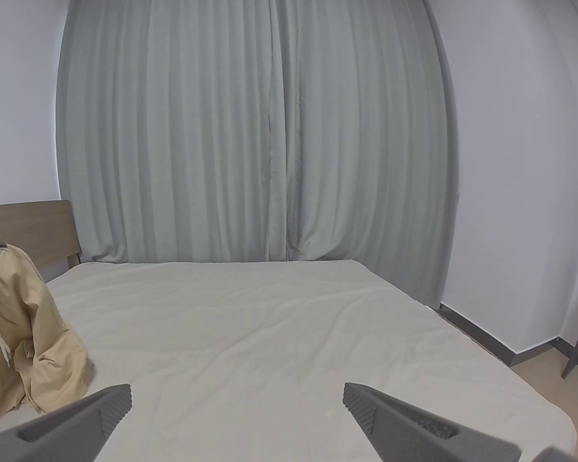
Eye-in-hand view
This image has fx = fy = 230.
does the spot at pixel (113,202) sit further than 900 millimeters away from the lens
Yes
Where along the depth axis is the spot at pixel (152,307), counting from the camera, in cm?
70.9 centimeters.
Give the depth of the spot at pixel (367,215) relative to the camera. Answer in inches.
Looks like 60.0 inches.
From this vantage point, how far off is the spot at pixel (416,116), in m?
It's about 1.485 meters away.
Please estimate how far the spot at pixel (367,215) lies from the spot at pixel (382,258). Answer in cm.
I'd say 32.8 centimeters.
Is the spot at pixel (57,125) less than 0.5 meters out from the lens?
No
